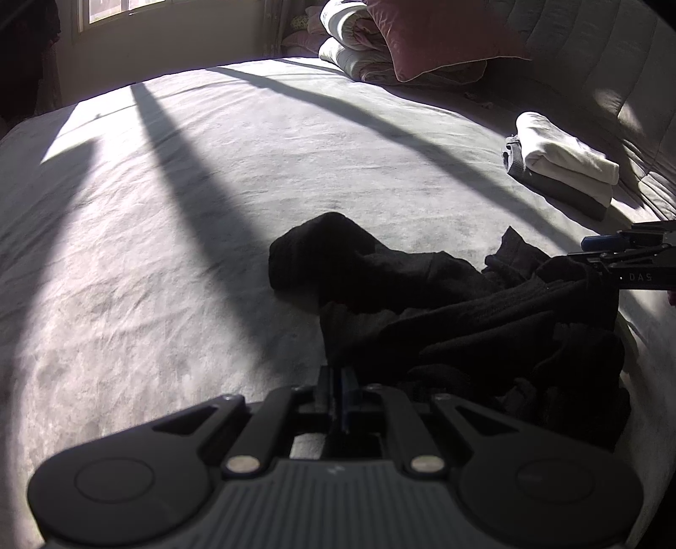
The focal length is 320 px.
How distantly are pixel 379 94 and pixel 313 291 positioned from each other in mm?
686

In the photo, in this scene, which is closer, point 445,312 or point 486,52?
point 445,312

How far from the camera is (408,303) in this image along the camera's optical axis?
0.197 metres

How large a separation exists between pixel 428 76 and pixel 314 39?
39.58 inches

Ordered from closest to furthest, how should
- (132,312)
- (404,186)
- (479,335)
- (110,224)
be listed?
(479,335), (132,312), (110,224), (404,186)

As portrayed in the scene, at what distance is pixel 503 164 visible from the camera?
17.46 inches

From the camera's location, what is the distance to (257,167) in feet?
1.135

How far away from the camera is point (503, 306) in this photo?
0.180 metres

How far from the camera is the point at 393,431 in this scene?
0.073 metres

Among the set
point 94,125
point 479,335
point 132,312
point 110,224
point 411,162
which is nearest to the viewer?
point 479,335

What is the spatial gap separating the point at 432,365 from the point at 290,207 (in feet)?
0.669

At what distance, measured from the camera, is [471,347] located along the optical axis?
162 millimetres

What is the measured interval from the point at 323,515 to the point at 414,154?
45.5 centimetres

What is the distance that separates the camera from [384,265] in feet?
0.665

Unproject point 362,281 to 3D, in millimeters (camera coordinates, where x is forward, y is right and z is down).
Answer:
(204, 17, -11)

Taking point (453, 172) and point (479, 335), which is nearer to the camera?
point (479, 335)

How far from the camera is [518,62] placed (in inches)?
26.98

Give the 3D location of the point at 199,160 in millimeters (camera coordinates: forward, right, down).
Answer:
(359, -179, -180)

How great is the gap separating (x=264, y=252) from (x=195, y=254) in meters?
0.058

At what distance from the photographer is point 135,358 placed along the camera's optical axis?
172 mm

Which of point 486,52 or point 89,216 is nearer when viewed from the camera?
point 89,216

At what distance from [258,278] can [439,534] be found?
8.15 inches

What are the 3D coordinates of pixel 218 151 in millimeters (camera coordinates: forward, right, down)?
(377, -160, -200)
